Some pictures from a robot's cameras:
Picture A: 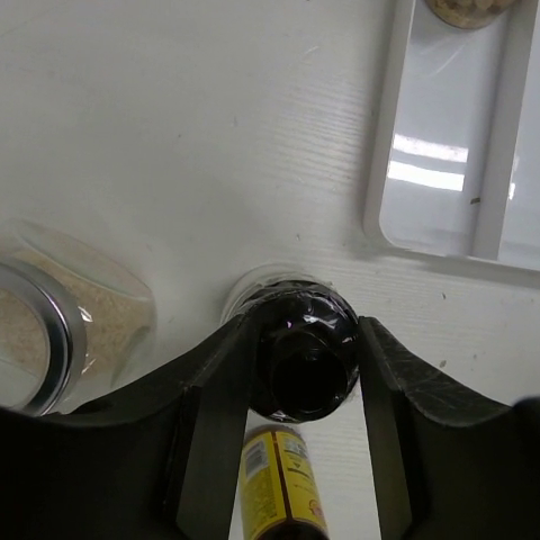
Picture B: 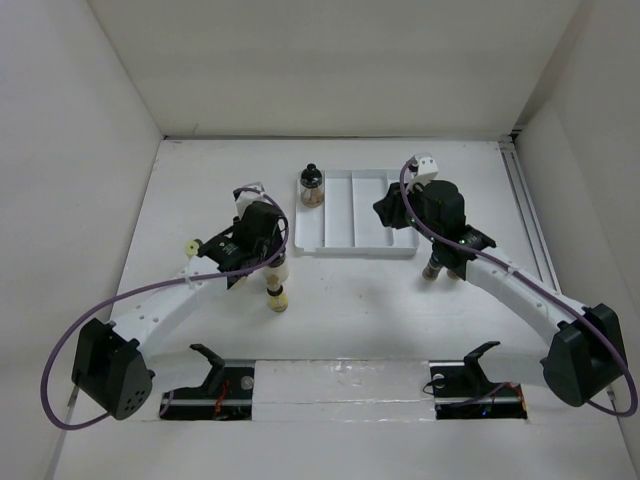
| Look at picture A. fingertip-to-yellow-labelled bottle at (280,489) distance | 0.106 m |
